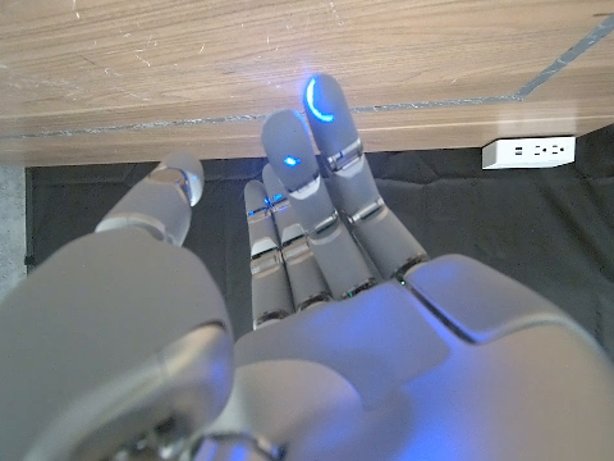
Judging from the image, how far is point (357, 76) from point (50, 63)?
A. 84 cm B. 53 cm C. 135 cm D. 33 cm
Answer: D.
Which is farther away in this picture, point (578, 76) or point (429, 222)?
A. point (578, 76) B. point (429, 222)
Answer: B.
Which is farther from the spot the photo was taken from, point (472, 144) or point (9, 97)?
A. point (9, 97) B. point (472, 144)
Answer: B.
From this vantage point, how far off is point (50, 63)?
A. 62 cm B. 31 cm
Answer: B.
